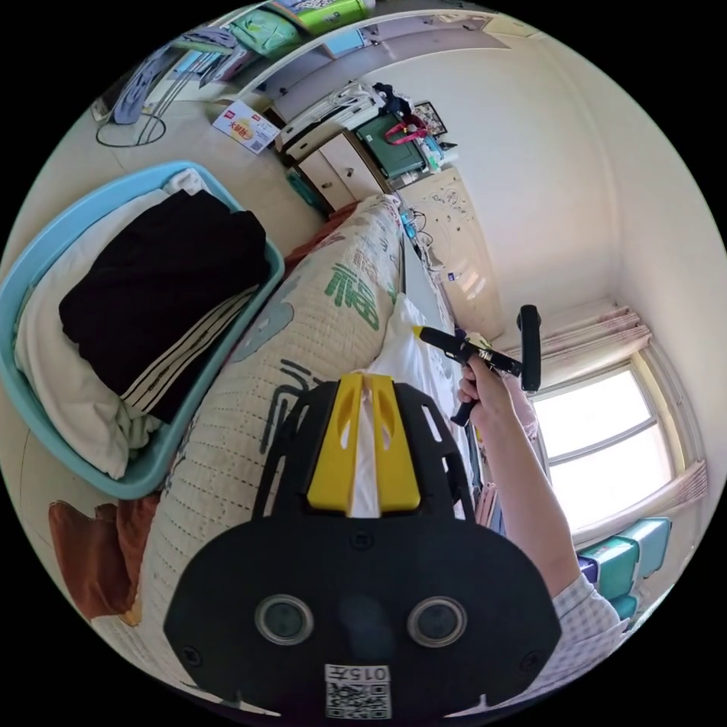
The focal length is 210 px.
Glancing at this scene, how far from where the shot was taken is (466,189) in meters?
1.492

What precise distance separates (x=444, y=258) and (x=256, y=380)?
2.324 m

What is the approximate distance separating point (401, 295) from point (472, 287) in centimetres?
220.1

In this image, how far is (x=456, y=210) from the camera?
1.642 m

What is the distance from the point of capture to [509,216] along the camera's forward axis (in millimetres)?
1586

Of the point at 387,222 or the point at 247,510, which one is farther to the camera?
the point at 387,222

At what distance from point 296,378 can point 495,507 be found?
2.515 ft

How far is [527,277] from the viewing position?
6.617ft

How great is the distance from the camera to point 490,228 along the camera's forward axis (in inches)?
67.71

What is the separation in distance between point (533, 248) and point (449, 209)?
1108 millimetres

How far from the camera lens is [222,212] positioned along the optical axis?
1.102 ft

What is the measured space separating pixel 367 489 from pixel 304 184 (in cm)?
179.8

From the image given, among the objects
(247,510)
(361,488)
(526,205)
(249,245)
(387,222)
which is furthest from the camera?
(526,205)

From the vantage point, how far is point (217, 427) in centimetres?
12.9

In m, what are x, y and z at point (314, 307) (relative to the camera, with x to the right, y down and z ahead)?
(-0.056, -0.064, 0.236)

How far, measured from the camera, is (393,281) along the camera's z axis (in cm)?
53.8

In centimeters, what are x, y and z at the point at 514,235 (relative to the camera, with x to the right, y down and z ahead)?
(160.6, -138.5, 171.7)

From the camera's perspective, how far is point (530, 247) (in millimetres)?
1750

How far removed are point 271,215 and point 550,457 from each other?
307.0cm

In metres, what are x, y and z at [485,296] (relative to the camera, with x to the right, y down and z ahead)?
(1.467, -0.814, 2.280)

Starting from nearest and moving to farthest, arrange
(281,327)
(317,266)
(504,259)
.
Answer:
(281,327), (317,266), (504,259)

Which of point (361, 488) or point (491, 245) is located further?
point (491, 245)

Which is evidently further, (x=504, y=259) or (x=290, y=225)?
(x=504, y=259)
